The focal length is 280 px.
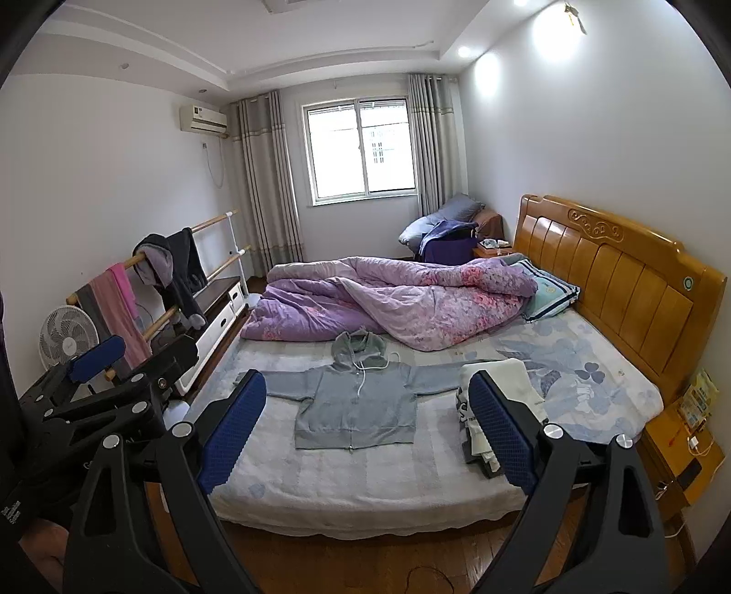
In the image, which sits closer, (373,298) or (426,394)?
(426,394)

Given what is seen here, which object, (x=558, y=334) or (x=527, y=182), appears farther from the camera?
(x=527, y=182)

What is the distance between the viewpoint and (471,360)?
1167 mm

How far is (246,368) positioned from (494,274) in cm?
133.9

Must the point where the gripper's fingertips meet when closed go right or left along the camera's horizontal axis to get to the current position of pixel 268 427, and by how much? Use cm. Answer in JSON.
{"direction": "left", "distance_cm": 36.1}

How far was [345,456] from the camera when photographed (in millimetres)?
802

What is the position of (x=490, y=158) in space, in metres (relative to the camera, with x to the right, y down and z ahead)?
(1.428, -1.562, 2.667)

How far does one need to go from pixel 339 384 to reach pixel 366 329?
1.227 feet

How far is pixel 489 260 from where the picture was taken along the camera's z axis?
1461 mm

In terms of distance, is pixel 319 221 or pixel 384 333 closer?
pixel 384 333

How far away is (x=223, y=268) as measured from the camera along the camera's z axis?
253.1cm

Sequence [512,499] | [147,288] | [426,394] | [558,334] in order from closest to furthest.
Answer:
1. [512,499]
2. [426,394]
3. [558,334]
4. [147,288]

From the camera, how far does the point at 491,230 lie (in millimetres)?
2720

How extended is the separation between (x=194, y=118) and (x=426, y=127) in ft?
9.32

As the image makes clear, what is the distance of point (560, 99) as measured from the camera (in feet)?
3.97

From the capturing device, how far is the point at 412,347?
131.1 cm

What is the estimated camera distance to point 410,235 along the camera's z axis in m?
3.16

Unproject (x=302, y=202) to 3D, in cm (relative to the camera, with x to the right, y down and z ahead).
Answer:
(-85.1, -127.6, 359.2)

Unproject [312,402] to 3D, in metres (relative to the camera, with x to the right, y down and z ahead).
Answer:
(-0.207, 0.418, 1.034)

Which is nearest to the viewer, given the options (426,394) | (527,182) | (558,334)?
(426,394)

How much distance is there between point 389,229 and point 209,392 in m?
3.15

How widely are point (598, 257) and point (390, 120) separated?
3.19 meters

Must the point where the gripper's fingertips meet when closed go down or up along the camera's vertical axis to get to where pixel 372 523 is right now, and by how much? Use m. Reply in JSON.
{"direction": "down", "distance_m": 0.664}

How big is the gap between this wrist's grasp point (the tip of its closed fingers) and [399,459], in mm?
811

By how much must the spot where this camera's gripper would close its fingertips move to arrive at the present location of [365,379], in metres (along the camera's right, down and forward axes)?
(0.002, 0.308, 1.007)

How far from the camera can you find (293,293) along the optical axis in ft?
5.82

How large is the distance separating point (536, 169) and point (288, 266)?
2.17m
